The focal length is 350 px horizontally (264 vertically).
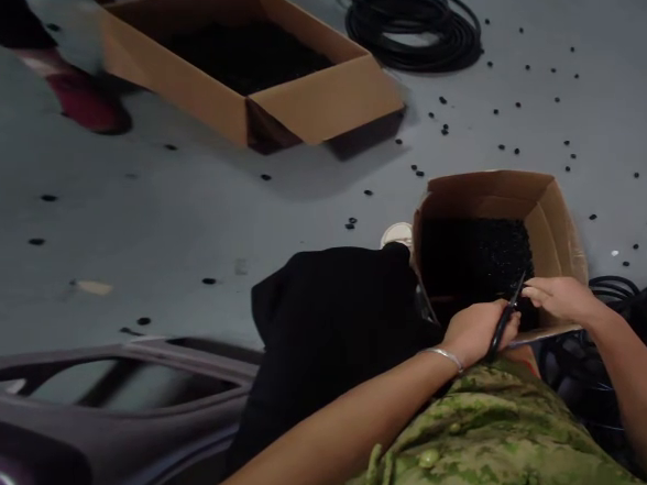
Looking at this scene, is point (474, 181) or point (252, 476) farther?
point (474, 181)

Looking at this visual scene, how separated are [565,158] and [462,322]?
938 millimetres

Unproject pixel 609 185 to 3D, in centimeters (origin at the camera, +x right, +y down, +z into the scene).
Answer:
(83.6, -26.4, 89.2)

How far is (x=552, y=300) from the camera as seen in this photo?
361mm

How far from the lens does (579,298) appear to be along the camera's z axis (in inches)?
13.21

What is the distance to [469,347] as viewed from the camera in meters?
0.357

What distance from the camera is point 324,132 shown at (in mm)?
1073

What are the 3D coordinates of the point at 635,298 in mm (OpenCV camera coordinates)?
(743, 202, 684)

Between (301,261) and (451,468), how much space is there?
300 millimetres

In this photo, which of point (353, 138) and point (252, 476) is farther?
point (353, 138)

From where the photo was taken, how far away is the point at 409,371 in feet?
1.131

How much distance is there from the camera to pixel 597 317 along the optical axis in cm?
30.5

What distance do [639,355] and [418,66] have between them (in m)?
1.347

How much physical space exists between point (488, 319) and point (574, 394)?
2.002ft

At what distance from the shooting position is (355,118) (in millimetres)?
1053

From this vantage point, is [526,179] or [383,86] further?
[383,86]

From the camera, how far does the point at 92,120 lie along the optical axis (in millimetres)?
1286

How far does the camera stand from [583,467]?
157 mm

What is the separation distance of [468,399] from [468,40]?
4.807 feet

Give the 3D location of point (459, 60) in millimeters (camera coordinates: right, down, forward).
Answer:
(412, -841, 1191)

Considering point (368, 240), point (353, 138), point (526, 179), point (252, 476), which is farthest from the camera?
point (353, 138)

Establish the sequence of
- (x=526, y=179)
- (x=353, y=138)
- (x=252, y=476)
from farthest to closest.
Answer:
(x=353, y=138)
(x=526, y=179)
(x=252, y=476)

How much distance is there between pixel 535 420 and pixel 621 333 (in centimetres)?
14.6
